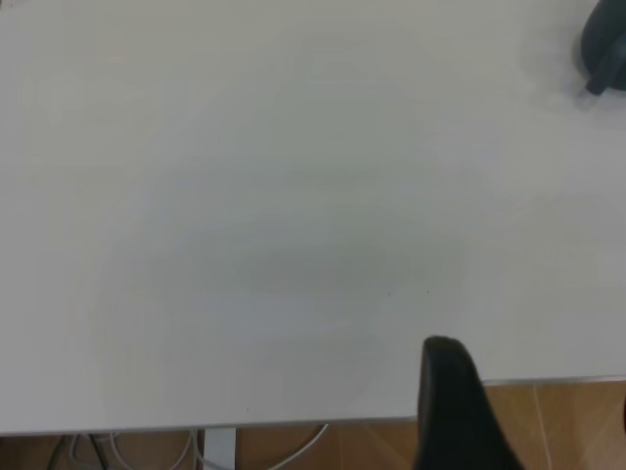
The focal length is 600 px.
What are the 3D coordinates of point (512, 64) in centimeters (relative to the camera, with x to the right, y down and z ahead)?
(18.4, -17.1, 57.9)

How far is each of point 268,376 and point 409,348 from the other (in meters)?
0.110

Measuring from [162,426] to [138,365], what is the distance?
50 millimetres

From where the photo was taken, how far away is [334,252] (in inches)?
19.52

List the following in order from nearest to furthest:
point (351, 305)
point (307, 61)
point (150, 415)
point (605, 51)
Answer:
point (150, 415), point (351, 305), point (605, 51), point (307, 61)

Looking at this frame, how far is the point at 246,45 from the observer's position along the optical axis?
0.590 metres

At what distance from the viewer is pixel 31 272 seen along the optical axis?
489 mm

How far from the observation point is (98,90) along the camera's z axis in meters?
0.567

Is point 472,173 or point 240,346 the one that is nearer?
point 240,346

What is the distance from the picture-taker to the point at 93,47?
590mm

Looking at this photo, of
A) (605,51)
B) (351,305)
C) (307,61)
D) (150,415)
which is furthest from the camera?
(307,61)

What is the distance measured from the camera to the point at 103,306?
476 millimetres

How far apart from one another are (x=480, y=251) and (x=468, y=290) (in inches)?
1.46

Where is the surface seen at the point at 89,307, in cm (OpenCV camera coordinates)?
(-18.2, 5.2, 47.7)

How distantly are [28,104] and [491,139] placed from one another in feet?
1.397

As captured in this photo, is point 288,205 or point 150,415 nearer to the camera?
point 150,415

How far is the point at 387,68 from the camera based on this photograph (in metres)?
0.577

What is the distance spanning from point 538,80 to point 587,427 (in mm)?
931

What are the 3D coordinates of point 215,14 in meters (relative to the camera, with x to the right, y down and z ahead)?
(-0.105, -0.230, 0.608)

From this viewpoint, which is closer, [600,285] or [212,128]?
[600,285]

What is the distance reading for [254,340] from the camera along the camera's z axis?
1.524 feet

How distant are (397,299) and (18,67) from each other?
1.388 feet

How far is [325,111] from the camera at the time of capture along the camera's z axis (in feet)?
1.825
